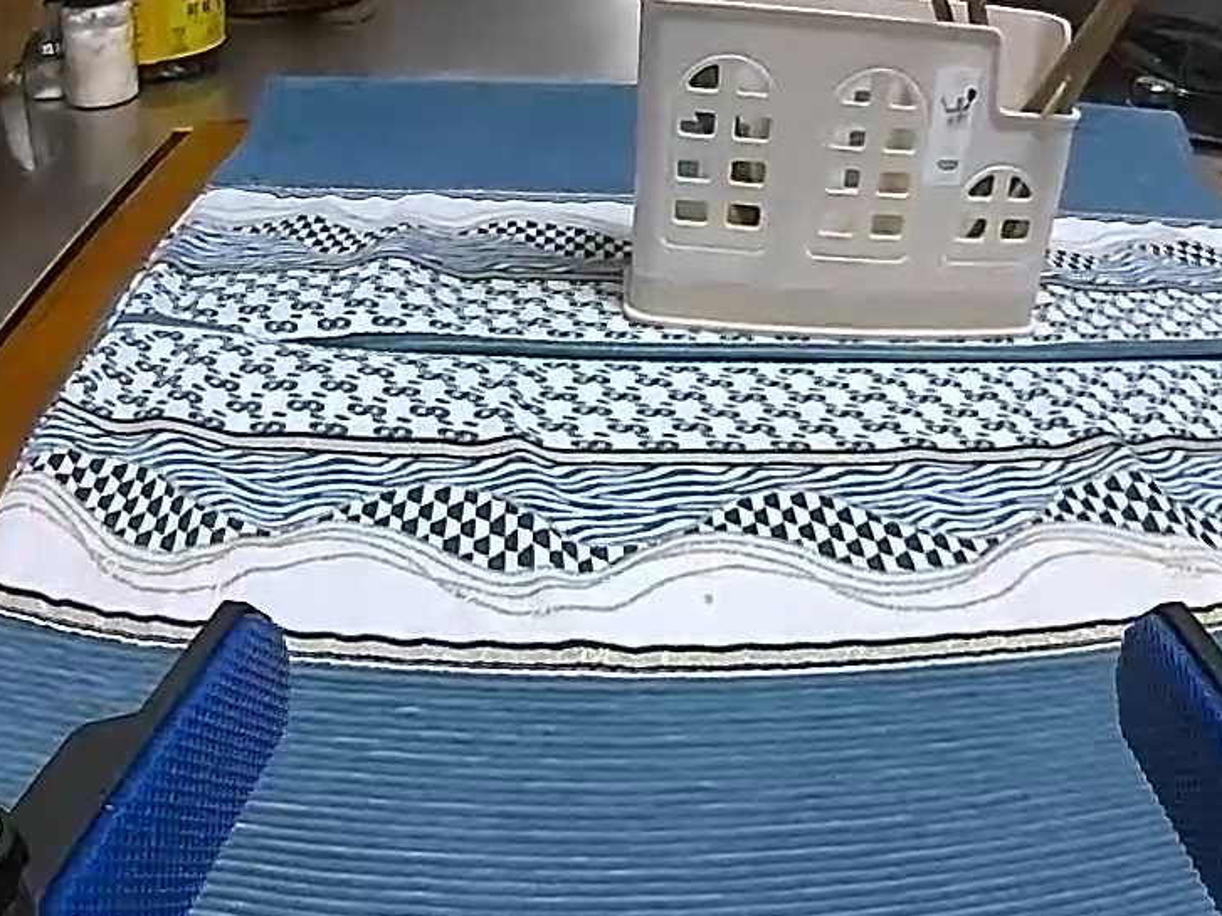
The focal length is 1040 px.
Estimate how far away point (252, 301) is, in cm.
43.4
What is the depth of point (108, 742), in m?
0.078
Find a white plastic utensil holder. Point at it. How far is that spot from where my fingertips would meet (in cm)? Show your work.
Where the fingertips would meet: at (699, 589), depth ≈ 13.1 cm
White plastic utensil holder: at (844, 160), depth ≈ 42.1 cm
Forward = object depth − fingertip depth = 42.1 − 13.1 = 29.0 cm
Right of the fingertips ≈ 5.9 cm
Down from the fingertips ≈ -10.0 cm
Total distance = √(forward² + right² + down²) = √(29.0² + 5.9² + (-10.0)²) = 31.2 cm
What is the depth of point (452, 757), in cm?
25.8
